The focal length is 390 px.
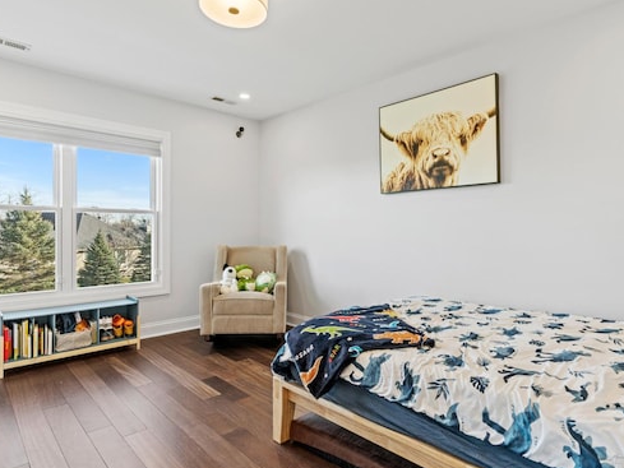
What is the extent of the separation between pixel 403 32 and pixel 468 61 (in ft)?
2.02

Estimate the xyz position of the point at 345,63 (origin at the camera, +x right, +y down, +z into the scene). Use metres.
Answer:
(0.28, -1.43, 3.25)

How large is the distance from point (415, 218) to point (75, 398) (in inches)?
111

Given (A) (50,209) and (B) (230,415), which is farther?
(A) (50,209)

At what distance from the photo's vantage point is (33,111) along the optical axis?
11.3 ft

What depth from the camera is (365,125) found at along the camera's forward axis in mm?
3734

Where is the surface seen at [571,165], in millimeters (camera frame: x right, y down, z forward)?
(1678, -447, 2465)

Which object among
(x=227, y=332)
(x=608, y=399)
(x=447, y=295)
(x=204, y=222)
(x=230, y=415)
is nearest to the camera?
(x=608, y=399)

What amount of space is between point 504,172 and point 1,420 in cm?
360

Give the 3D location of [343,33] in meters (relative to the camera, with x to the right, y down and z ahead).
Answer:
(0.23, -1.42, 2.77)

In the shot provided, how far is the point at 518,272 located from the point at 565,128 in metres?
1.01

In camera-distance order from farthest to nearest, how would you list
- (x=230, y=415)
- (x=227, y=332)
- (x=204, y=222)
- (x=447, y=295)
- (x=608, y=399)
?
(x=204, y=222) > (x=227, y=332) > (x=447, y=295) > (x=230, y=415) > (x=608, y=399)

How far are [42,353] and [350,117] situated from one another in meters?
3.38

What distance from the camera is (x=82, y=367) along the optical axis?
330cm

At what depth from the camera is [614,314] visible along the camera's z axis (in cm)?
232

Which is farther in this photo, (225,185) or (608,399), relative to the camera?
(225,185)

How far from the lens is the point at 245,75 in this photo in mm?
3547

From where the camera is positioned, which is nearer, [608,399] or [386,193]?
[608,399]

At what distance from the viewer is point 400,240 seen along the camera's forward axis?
347cm

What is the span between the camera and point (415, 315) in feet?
8.02

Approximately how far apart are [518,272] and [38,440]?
3.09m

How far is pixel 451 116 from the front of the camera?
304 cm

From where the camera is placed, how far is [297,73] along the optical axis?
347cm
